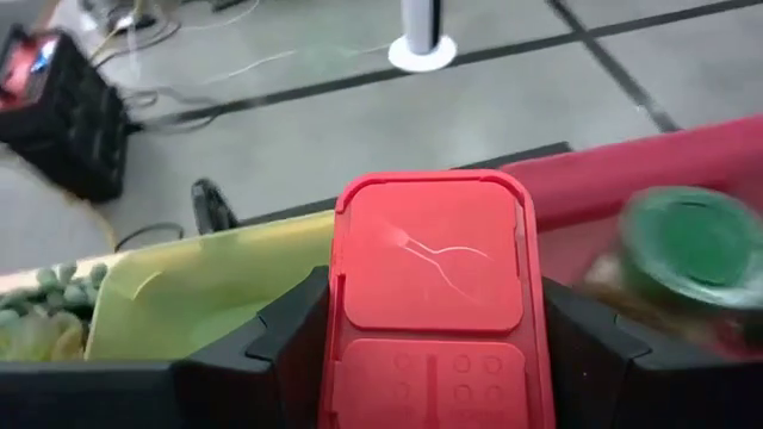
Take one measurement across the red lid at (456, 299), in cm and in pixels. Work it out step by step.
Actual size ≈ 4.7 cm
Endpoints: (332, 299), (541, 299)
Size in the image = 541 − 332 = 209 px
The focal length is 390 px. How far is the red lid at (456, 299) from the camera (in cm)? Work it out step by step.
Distance = focal length × actual size ÷ size in the image = 390 × 4.7 ÷ 209 = 8.8 cm
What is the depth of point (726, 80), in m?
1.59
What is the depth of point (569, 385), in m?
0.07
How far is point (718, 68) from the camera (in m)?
1.64
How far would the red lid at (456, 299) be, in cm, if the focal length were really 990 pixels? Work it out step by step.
Distance = focal length × actual size ÷ size in the image = 990 × 4.7 ÷ 209 = 22.3 cm
